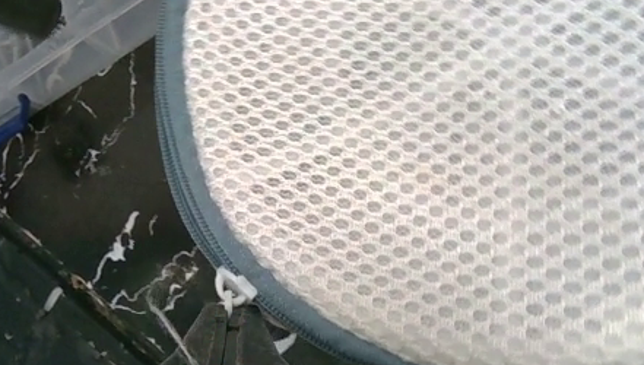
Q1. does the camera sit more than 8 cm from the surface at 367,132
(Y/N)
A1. Y

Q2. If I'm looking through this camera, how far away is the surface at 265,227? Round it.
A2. The depth is 0.14 m.

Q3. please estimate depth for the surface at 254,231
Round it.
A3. Somewhere near 0.14 m.

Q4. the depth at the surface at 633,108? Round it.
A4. Its depth is about 0.13 m.

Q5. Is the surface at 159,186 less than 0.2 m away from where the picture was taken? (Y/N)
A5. N

